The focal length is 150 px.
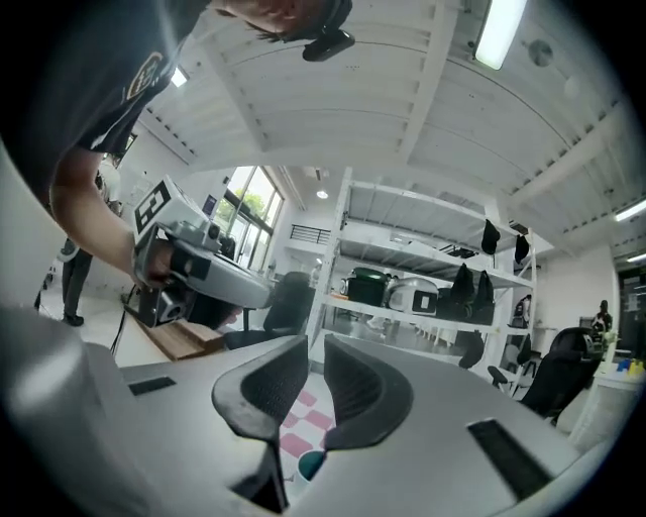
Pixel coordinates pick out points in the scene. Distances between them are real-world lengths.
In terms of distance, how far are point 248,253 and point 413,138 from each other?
5443 millimetres

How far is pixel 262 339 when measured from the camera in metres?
1.208

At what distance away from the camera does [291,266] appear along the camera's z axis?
21.002ft

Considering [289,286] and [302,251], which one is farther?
[302,251]

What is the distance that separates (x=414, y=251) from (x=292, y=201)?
20.761 ft

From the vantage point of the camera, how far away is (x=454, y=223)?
1.079 meters

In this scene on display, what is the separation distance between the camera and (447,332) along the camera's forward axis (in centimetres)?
276.9

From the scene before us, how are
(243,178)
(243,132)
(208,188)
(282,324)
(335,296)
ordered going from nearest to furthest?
1. (335,296)
2. (282,324)
3. (243,132)
4. (208,188)
5. (243,178)

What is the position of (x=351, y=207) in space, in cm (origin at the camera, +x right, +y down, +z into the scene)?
(26.7, -47.3, 136.2)

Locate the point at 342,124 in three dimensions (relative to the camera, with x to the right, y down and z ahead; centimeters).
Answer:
(22.8, -154.3, 142.1)

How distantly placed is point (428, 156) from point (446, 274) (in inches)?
57.81

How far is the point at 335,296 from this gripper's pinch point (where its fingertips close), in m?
0.837

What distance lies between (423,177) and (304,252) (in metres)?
5.160

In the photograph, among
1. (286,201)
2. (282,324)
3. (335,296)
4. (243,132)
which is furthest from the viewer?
(286,201)

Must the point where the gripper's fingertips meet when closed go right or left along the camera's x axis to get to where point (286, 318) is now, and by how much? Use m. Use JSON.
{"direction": "left", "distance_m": 0.334}

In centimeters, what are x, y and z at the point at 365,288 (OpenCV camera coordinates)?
(29.7, 20.6, 102.4)

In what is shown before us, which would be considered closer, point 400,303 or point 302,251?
point 400,303

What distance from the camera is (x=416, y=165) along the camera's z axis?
157.1 cm

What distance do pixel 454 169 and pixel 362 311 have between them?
86.55 inches

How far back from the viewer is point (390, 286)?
1134mm

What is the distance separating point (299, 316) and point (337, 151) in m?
1.987

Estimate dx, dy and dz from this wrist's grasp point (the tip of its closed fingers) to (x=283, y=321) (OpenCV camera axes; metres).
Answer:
(-0.361, 0.531, 1.224)

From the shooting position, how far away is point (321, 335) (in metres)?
1.266

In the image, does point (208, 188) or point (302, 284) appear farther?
point (208, 188)

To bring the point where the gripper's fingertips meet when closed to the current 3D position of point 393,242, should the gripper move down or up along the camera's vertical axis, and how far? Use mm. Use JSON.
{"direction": "up", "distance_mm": 153}

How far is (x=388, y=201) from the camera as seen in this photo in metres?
1.108

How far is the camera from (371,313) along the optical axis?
849 mm
